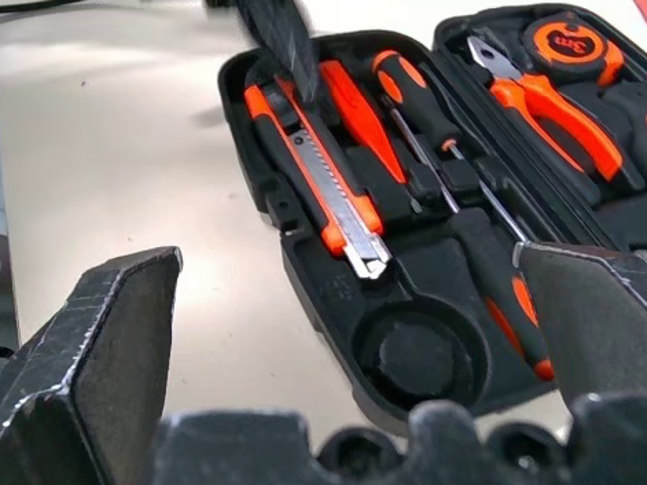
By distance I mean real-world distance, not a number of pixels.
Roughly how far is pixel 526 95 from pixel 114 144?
24.9 centimetres

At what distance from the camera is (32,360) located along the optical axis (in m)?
0.060

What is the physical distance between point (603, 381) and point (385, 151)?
238 millimetres

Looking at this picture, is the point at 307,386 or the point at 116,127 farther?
the point at 116,127

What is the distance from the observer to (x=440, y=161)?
307 mm

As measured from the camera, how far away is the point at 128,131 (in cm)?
31.7

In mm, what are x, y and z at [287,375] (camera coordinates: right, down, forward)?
(-15, 58, 235)

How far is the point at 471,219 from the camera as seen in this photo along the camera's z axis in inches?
10.93

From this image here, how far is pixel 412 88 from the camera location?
1.108 feet

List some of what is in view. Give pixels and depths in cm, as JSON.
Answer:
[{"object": "utility knife", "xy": [316, 188], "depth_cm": 27.9}]

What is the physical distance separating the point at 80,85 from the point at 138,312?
309 millimetres

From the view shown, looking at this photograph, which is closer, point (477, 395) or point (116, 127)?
point (477, 395)

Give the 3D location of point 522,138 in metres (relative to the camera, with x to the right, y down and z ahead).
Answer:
(0.113, -0.059, 0.308)

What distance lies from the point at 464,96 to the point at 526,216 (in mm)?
91

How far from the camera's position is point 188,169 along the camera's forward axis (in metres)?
0.304

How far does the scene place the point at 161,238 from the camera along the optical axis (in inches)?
10.75

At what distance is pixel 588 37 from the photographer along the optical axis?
1.221ft

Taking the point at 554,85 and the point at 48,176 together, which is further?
the point at 554,85
